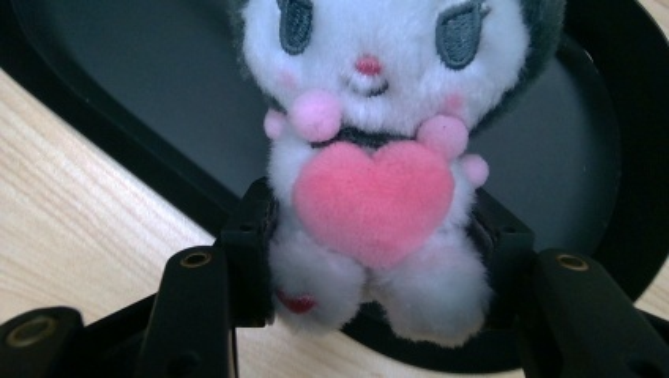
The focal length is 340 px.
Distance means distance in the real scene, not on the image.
I'd like to know the distance between the spot at <510, 167> and the spot at <103, 271>.
7.3 inches
I'd like to know the distance between the spot at <535, 318> and the spot at <518, 172>.
3.8 inches
I'd like to know the distance between the spot at <156, 111> and the spot at <202, 243>.
2.4 inches
